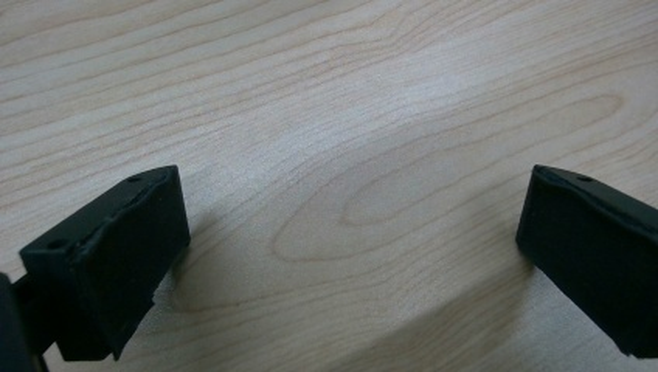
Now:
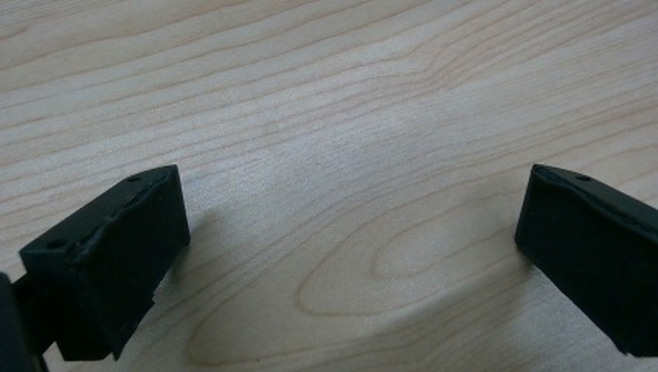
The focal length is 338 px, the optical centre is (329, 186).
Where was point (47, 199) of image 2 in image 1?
[30, 170]
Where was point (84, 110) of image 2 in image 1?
[63, 87]
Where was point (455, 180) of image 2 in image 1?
[421, 134]
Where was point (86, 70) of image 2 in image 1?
[63, 50]
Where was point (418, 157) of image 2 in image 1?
[385, 115]
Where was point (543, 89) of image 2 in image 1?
[502, 48]
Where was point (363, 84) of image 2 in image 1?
[332, 51]
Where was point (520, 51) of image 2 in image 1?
[479, 16]
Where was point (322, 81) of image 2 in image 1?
[292, 50]
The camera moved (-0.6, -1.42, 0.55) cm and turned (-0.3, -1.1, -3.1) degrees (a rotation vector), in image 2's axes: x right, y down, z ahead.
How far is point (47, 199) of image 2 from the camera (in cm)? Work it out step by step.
Match in image 1: (30, 170)
Lens distortion: small
Without the rotation = (30, 170) rotated by (0.3, 1.1, 3.1) degrees = (43, 153)
Parallax in y = 153 - 199 = -46 px
Pixels from centre = 153 - 186 = -33 px
Depth = (focal length × move down - pixels from centre × move ahead) / parallax = (338 × (-1.42) - (-33) × 0.55) / (-46) = (-479.96 - (-18.15)) / (-46) = -461.81 / (-46) = 10.0 cm
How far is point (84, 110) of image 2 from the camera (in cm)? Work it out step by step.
Match in image 1: (63, 87)
Lens distortion: small
Without the rotation = (63, 87) rotated by (0.3, 1.1, 3.1) degrees = (79, 73)
Parallax in y = 73 - 110 = -37 px
Pixels from centre = 73 - 186 = -113 px
Depth = (focal length × move down - pixels from centre × move ahead) / parallax = (338 × (-1.42) - (-113) × 0.55) / (-37) = (-479.96 - (-62.15)) / (-37) = -417.81 / (-37) = 11.3 cm
